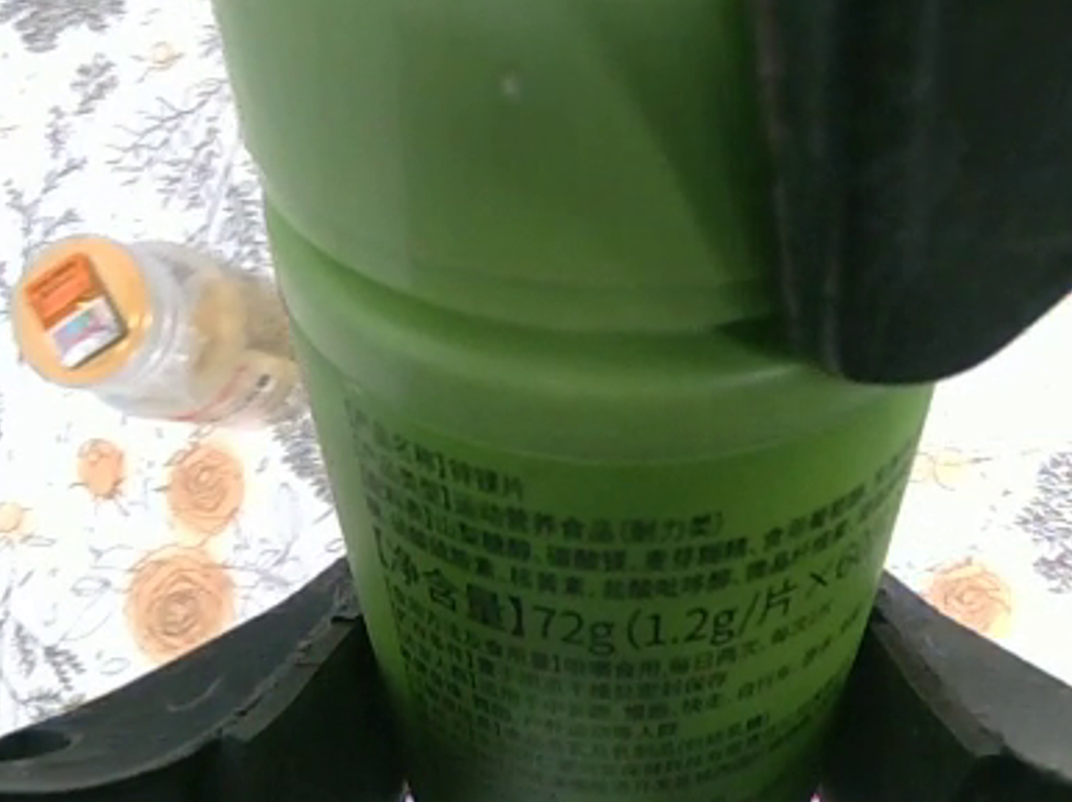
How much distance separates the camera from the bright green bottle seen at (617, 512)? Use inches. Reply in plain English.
From the viewpoint of this photo, the bright green bottle seen at (617, 512) is 2.7 in away.
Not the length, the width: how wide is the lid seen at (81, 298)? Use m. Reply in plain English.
The estimated width of the lid seen at (81, 298) is 0.037 m.
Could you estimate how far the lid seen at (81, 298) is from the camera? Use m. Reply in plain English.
In this image, the depth of the lid seen at (81, 298) is roughly 0.270 m.
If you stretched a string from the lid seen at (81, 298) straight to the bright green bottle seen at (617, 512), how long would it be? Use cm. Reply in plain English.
A string stretched from the lid seen at (81, 298) to the bright green bottle seen at (617, 512) would measure 24.4 cm.
